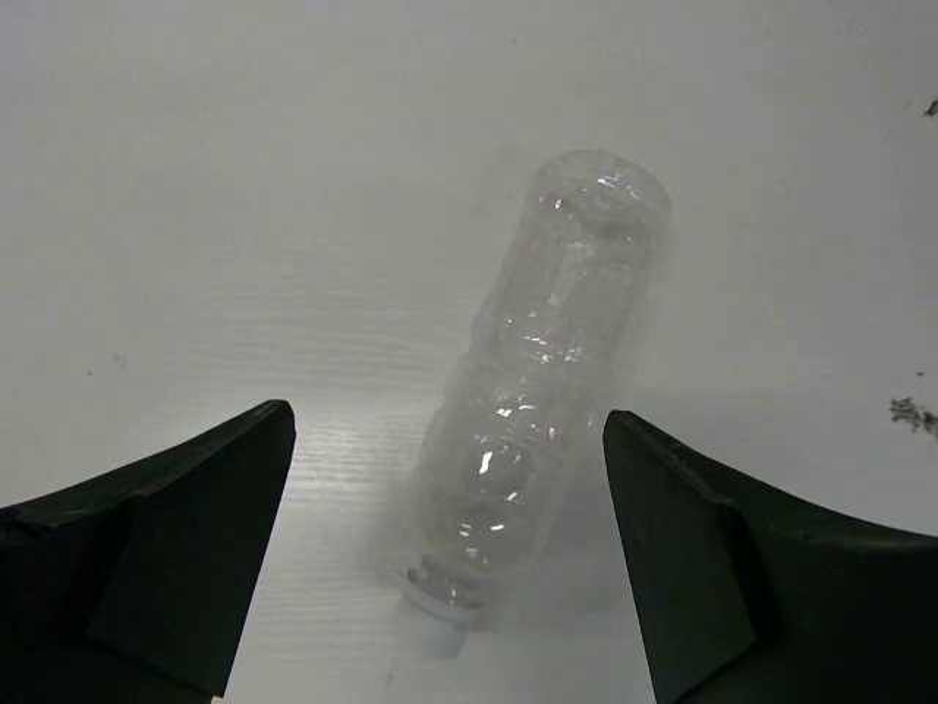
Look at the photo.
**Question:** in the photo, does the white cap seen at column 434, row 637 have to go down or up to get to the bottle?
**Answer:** Up.

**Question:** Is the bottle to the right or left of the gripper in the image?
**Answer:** Right.

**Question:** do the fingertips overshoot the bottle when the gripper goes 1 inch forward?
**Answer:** No.

